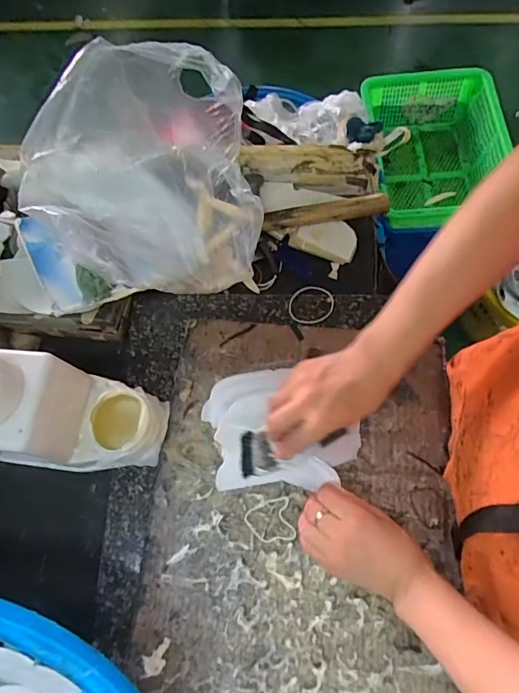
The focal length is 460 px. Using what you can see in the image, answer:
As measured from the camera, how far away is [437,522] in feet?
1.613

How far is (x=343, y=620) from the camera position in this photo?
0.459 metres

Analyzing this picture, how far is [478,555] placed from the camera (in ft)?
1.349

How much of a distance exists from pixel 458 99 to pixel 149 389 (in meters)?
0.994

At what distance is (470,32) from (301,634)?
80.74 inches

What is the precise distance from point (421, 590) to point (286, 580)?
0.140 metres

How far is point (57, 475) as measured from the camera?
54.7cm

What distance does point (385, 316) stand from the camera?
0.416 m

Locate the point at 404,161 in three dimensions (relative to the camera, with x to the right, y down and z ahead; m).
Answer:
(0.344, -0.436, 1.078)

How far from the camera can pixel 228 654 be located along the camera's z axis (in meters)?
0.452

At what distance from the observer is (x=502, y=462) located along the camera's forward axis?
0.376m

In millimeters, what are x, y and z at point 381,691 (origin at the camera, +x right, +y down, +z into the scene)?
(117, 330, 437)

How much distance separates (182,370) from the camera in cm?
56.3

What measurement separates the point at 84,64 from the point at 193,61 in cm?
11.1

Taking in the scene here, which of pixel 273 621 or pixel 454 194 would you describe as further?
pixel 454 194

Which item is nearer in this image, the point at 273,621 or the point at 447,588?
the point at 447,588

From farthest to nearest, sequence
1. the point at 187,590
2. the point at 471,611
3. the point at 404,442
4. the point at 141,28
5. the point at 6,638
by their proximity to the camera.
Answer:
the point at 141,28 → the point at 404,442 → the point at 187,590 → the point at 471,611 → the point at 6,638

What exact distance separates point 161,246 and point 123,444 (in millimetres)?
249

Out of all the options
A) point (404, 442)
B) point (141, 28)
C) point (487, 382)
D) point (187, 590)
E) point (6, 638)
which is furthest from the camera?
point (141, 28)

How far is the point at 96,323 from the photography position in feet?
1.852

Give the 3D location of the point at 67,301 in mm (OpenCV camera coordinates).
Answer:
(-228, -53, 540)

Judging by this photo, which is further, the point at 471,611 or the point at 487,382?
the point at 487,382

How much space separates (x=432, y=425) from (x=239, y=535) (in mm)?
255
